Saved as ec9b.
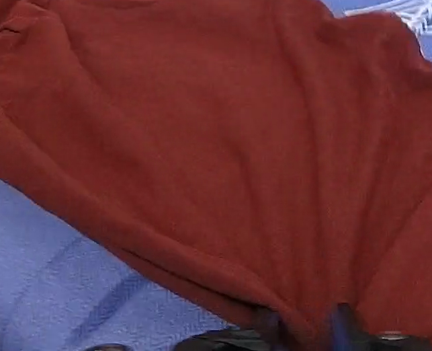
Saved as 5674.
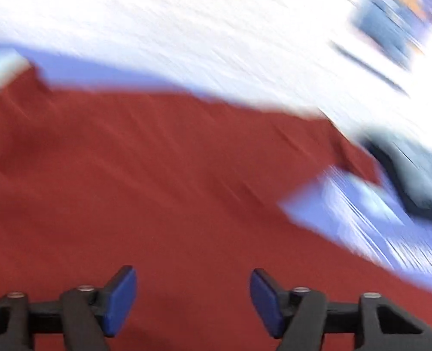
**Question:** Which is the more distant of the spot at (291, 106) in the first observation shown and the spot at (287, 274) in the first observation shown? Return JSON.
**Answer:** {"value": "spot at (291, 106) in the first observation shown"}

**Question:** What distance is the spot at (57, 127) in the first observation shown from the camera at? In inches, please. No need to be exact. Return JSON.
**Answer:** {"value_in": 9}

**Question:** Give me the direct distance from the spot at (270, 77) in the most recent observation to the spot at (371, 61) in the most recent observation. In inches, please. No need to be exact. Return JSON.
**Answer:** {"value_in": 8}

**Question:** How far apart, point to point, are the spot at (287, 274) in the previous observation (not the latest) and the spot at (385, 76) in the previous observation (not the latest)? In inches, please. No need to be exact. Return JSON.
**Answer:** {"value_in": 4}

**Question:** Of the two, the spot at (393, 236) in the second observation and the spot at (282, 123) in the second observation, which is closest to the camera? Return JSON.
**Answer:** {"value": "spot at (393, 236) in the second observation"}

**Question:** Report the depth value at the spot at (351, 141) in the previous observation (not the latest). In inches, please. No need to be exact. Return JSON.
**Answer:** {"value_in": 7}

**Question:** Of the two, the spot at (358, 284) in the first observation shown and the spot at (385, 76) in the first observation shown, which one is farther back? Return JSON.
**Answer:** {"value": "spot at (385, 76) in the first observation shown"}

